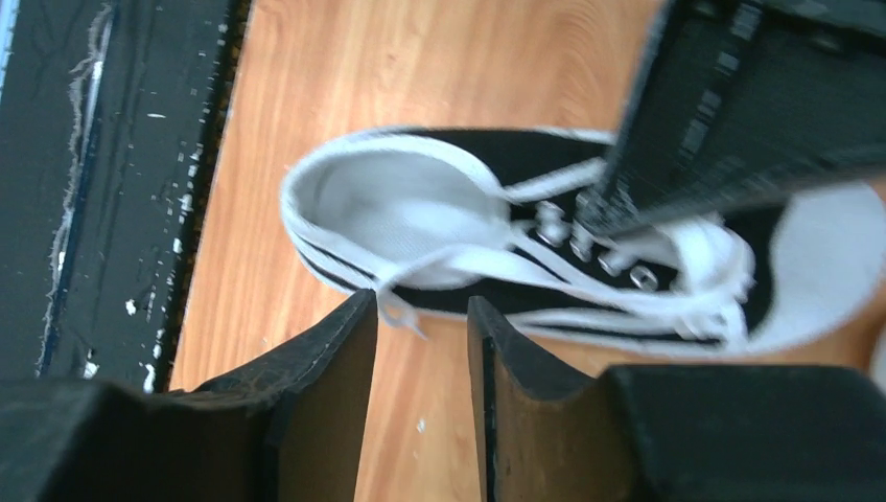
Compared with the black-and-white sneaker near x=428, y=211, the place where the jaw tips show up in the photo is lower.
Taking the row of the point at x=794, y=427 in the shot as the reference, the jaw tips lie above it.
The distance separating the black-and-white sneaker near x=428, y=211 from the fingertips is 4.4 centimetres.
